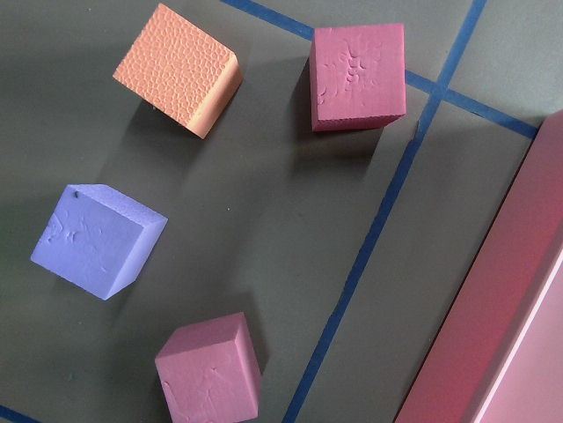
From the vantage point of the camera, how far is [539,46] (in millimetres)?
329

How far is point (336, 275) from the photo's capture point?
341 mm

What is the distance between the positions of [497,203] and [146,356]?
1.054 feet

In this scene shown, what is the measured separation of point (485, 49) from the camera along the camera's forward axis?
0.330m

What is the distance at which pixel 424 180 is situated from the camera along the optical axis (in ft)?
1.102

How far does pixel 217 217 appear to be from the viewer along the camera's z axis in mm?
338

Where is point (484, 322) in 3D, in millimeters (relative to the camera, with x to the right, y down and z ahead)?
(141, 79, 284)

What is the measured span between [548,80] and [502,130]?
5.5 cm

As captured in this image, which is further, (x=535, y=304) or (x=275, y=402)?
(x=275, y=402)

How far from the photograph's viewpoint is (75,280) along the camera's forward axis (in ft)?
0.927

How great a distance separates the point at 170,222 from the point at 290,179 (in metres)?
0.106

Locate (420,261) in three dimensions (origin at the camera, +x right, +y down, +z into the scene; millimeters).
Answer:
(115, 43, 340)

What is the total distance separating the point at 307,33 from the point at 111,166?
0.637 ft

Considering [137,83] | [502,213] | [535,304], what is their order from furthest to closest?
[502,213] > [137,83] > [535,304]

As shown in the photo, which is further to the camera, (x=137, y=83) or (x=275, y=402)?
(x=275, y=402)

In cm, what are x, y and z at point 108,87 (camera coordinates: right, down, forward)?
(-14.2, -10.0, 33.2)

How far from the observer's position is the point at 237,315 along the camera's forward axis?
338 mm

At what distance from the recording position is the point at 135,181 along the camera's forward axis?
336 mm

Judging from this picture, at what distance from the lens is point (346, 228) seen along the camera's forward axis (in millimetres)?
338

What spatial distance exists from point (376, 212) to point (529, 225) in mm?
109

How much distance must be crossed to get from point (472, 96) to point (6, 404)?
0.472m

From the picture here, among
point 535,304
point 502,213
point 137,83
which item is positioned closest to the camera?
point 535,304
